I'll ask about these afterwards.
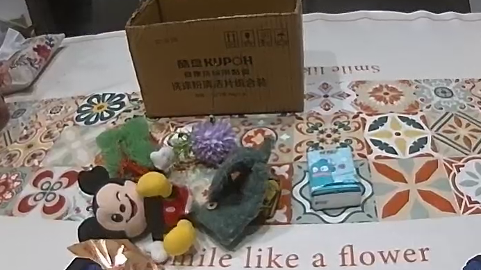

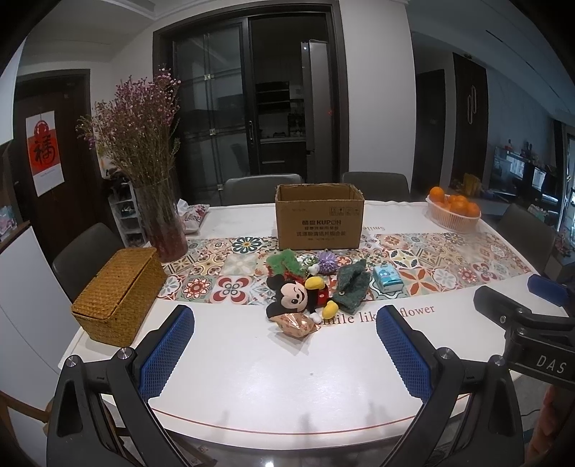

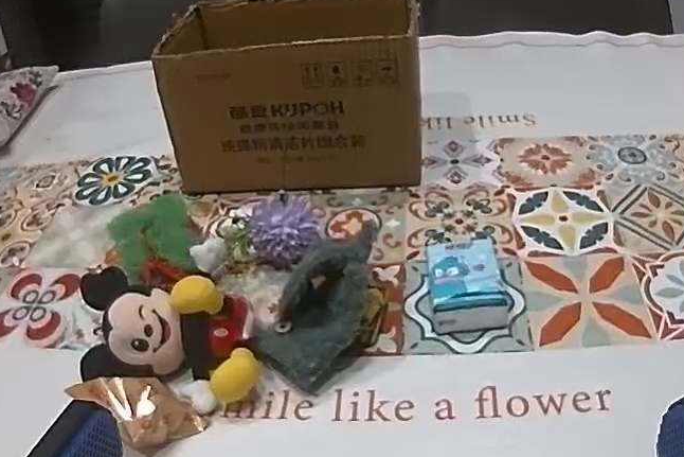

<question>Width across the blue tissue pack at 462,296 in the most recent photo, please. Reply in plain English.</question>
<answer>Maybe 5.3 centimeters.</answer>
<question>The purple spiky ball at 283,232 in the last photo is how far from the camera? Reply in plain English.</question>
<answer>50.8 centimeters.</answer>
